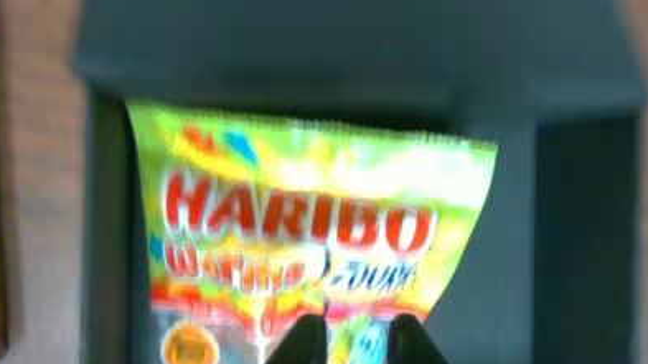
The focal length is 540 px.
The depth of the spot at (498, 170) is 0.266 meters.
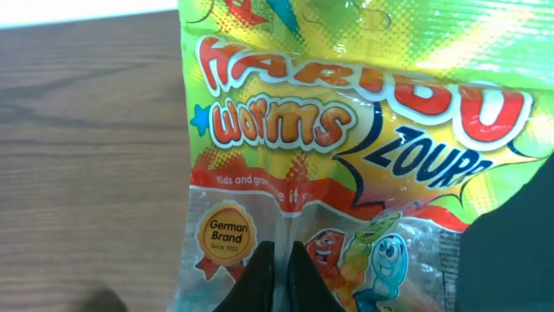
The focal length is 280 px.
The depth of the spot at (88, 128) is 0.294 meters.
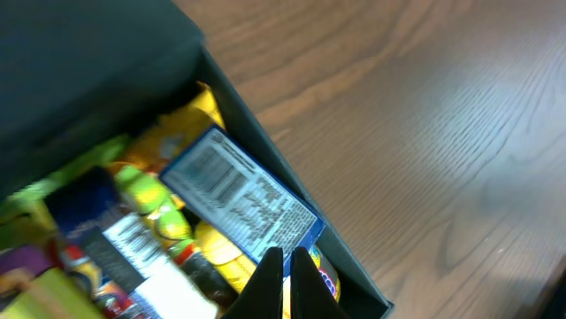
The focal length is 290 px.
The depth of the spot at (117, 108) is 0.126 meters.
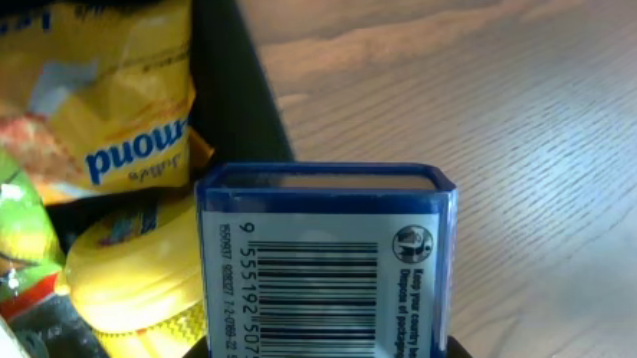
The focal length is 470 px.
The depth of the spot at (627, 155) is 0.335 meters.
